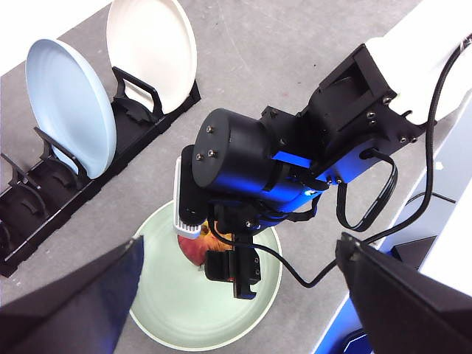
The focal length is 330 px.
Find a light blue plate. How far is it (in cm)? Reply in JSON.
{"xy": [70, 114], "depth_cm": 50.6}
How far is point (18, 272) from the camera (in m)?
0.471
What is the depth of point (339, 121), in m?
0.216
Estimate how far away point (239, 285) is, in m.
0.289
